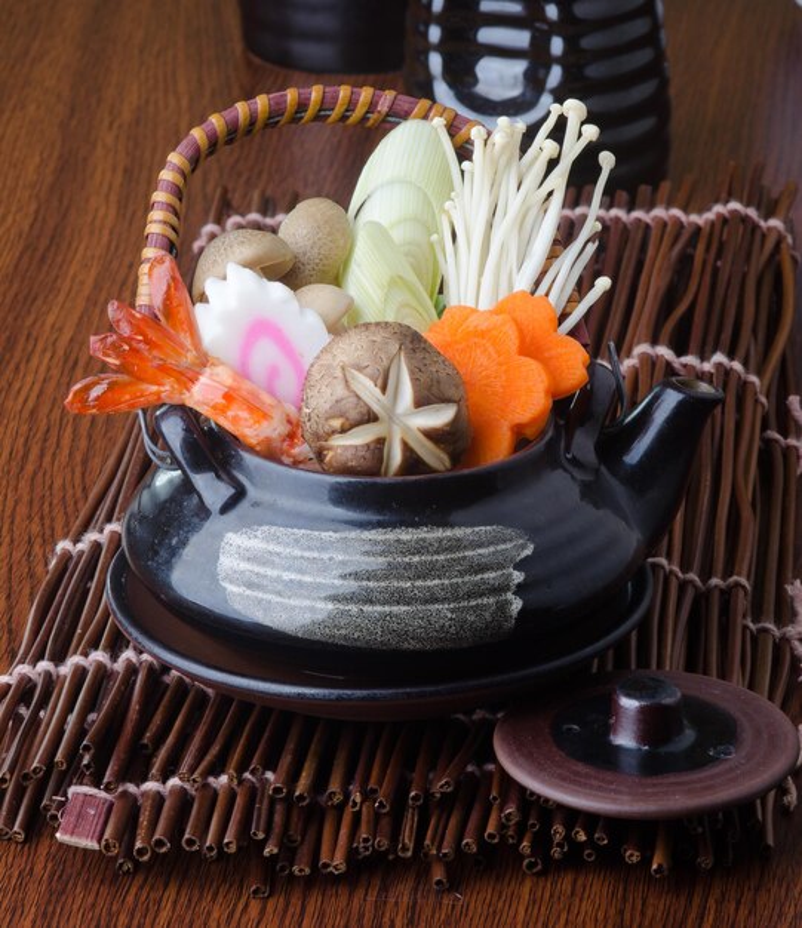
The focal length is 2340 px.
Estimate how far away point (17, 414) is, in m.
0.779
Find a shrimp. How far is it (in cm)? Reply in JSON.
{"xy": [183, 374], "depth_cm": 59.0}
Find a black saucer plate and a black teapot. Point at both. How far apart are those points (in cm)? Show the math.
Black saucer plate: pixel (360, 681), depth ≈ 56.0 cm
Black teapot: pixel (417, 528), depth ≈ 55.5 cm
Difference in the image plane ≈ 3.9 cm
Depth difference = 56.0 - 55.5 = 0.5 cm
Total distance = √(difference in the image plane² + depth difference²) = √(3.9² + 0.5²) = 3.9 cm
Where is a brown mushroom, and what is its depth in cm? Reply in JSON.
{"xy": [384, 403], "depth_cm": 56.2}
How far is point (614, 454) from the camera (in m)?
0.604
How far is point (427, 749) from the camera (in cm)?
58.4
